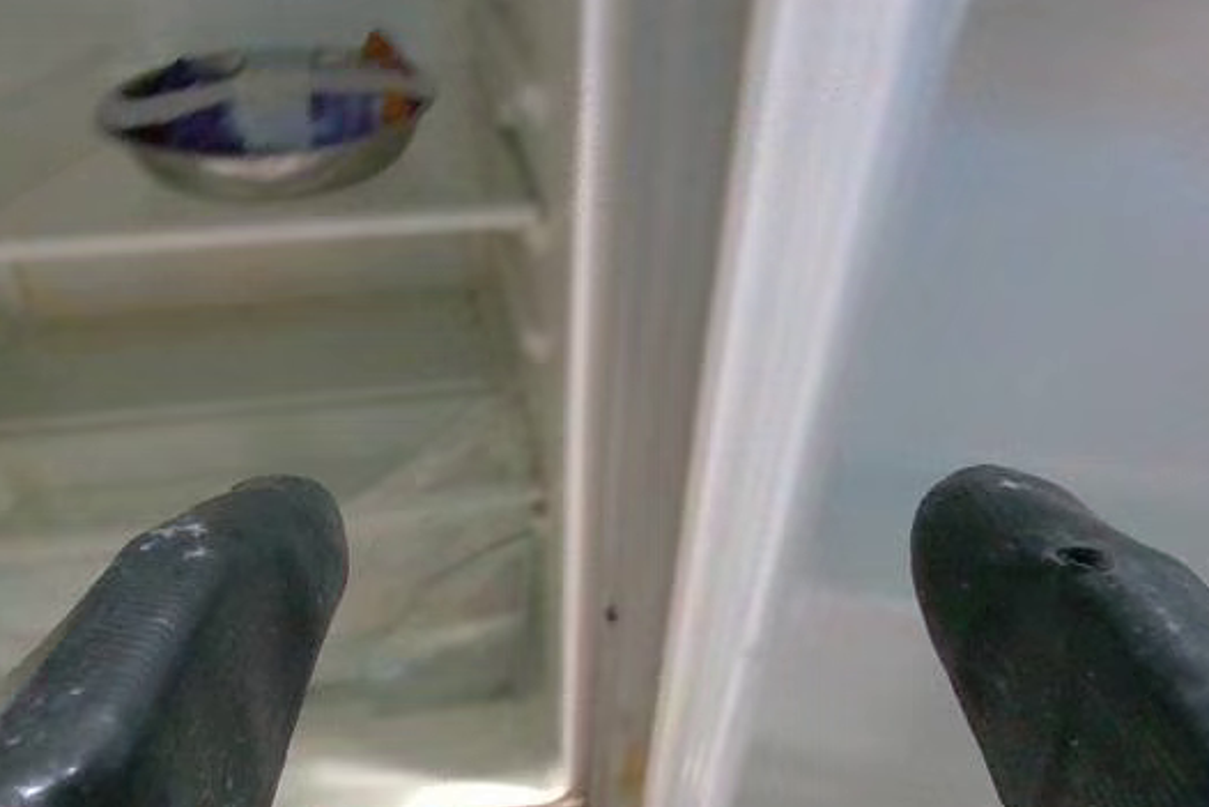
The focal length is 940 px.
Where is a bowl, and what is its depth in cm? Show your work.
Position in the image: (258, 111)
Endpoints: (120, 143), (430, 101)
Span in pixels = sqrt((430 - 120)**2 + (143 - 101)**2) = 313 px
Actual span ~ 15.0 cm
Distance = focal length * actual span / span in pixels = 940 * 15.0 / 313 = 45.0 cm
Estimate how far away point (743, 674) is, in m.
0.35
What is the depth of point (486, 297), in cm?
73.7
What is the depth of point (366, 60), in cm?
51.3
